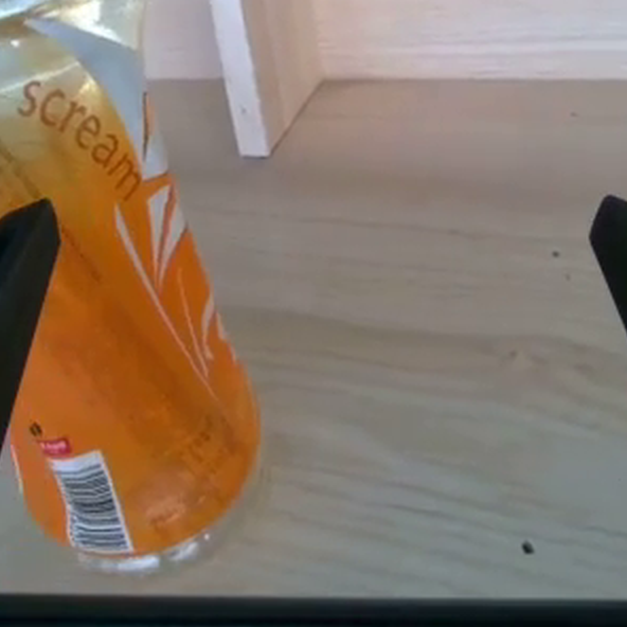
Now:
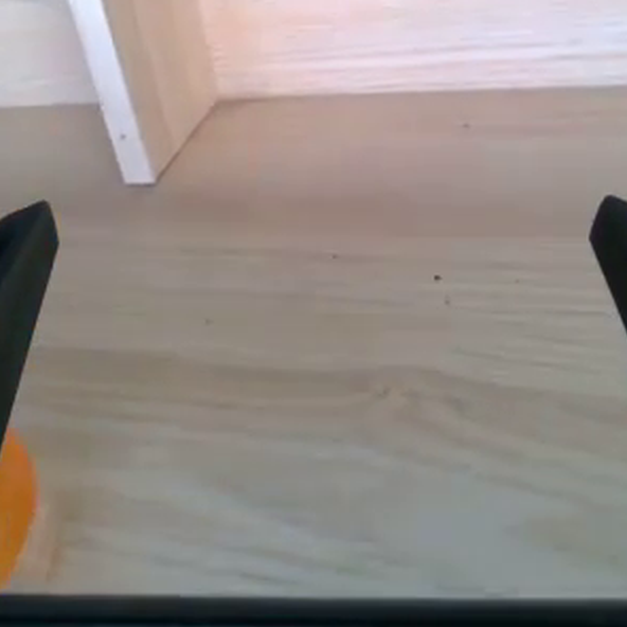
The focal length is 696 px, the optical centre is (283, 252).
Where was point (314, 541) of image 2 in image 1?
[456, 481]
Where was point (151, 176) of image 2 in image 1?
[266, 150]
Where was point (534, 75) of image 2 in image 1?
out of view
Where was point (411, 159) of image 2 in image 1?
[521, 143]
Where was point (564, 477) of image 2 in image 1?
out of view
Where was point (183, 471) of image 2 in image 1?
[325, 414]
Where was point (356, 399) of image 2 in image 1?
[486, 360]
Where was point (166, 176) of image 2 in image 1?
[278, 150]
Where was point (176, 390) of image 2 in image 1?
[311, 344]
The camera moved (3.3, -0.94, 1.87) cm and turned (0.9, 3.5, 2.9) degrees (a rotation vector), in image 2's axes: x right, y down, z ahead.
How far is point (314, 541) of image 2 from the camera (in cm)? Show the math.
Match in image 1: (456, 481)
Lens distortion: small
With the camera's turn undone = (456, 481) rotated by (-0.9, -3.5, -2.9) degrees = (424, 482)
Parallax in x = 424 - 314 = 110 px
Pixels from centre = 424 - 283 = 141 px
Depth = (focal length · move right - pixels from centre · move ahead) / parallax = (696 · 3.3 - 141 · 1.87) / 110 = (2296.8 - 263.67) / 110 = 2033.13 / 110 = 18.5 cm
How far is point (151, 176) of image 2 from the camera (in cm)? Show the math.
Match in image 1: (266, 150)
Lens distortion: small
With the camera's turn undone = (266, 150) rotated by (-0.9, -3.5, -2.9) degrees = (219, 163)
Parallax in x = 219 - 151 = 68 px
Pixels from centre = 219 - 283 = -64 px
Depth = (focal length · move right - pixels from centre · move ahead) / parallax = (696 · 3.3 - (-64) · 1.87) / 68 = (2296.8 - (-119.68)) / 68 = 2416.48 / 68 = 35.5 cm
